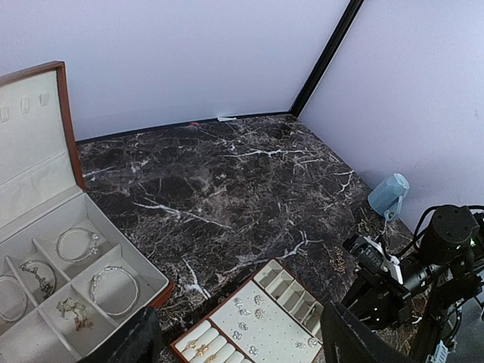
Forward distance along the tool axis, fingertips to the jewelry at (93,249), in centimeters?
18.1 centimeters along the approach axis.
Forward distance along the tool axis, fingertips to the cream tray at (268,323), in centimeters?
14.7 centimeters along the approach axis.
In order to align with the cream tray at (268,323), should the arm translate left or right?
My answer: right.
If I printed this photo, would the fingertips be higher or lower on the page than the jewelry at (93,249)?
In the photo, the fingertips appear lower than the jewelry at (93,249).
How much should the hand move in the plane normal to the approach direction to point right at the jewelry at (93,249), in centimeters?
The gripper should go 19.7 centimeters left and 12.2 centimeters down.
